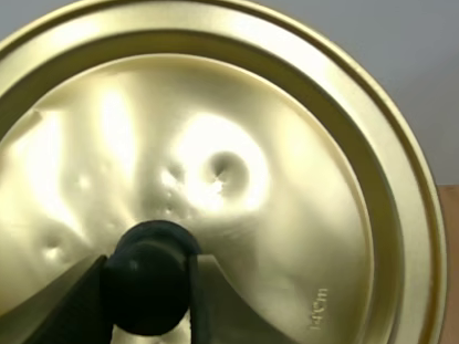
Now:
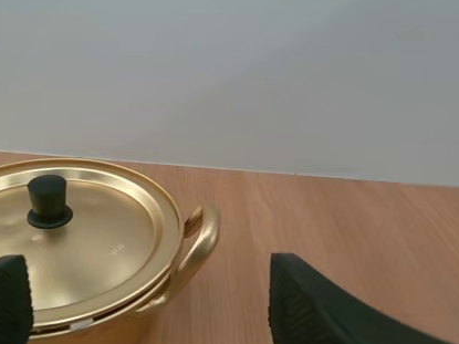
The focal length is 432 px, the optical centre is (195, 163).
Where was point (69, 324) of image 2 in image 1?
out of view
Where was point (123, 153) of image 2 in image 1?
hidden
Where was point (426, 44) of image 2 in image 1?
out of view
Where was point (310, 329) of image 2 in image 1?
on the gripper
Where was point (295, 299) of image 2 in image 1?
on the gripper
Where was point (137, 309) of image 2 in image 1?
out of view
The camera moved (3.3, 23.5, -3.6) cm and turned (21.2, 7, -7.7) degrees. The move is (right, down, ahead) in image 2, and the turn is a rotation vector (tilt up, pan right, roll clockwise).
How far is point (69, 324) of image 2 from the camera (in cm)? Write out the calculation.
Match in image 1: out of view, so can't triangulate
Depth by eye ≈ 20.4 cm
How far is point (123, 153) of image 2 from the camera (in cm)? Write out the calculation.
Match in image 1: hidden, so can't triangulate
Depth by eye ≈ 50.5 cm
